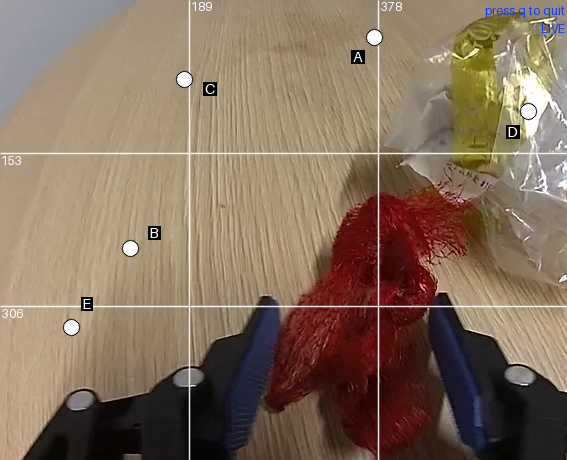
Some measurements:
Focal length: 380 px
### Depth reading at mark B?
153 millimetres

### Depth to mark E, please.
132 millimetres

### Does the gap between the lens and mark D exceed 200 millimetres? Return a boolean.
false

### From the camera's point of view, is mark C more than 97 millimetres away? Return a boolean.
true

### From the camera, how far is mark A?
254 millimetres

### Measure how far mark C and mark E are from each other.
170 millimetres

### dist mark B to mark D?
156 millimetres

